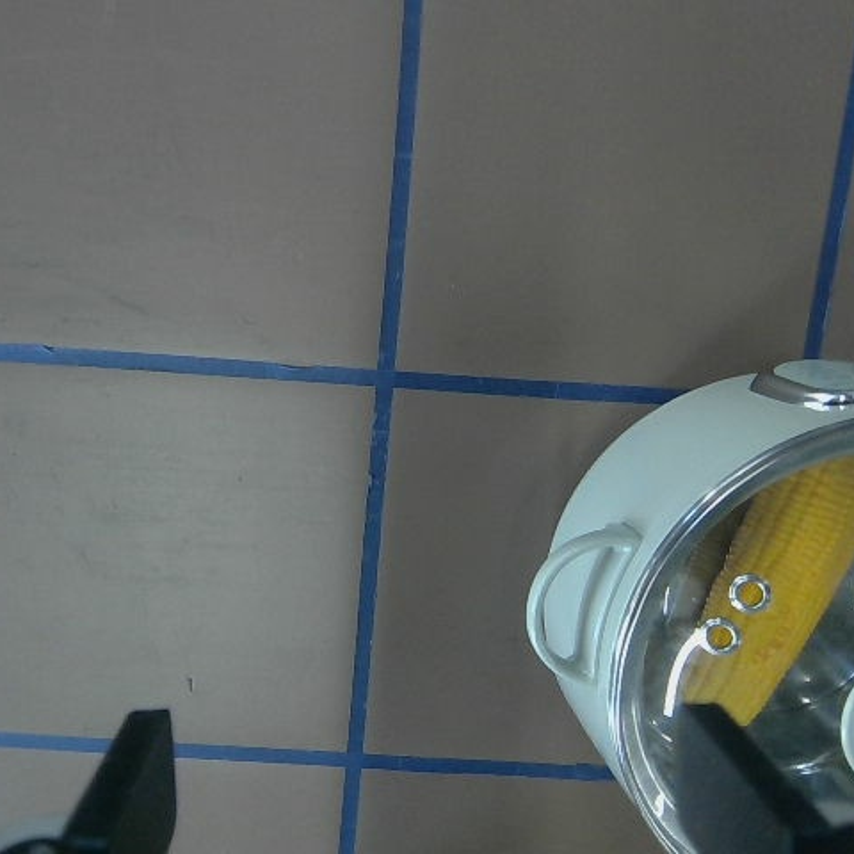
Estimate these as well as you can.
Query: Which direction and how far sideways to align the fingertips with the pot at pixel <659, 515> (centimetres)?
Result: Looks like 12.0 cm right.
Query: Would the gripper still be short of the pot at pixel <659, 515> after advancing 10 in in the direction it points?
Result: no
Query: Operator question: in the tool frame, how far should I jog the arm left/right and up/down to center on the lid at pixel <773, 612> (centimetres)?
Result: Shift 19.0 cm right and 5.6 cm down.
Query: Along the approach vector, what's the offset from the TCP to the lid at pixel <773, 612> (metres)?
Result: The lid at pixel <773, 612> is 0.231 m ahead.
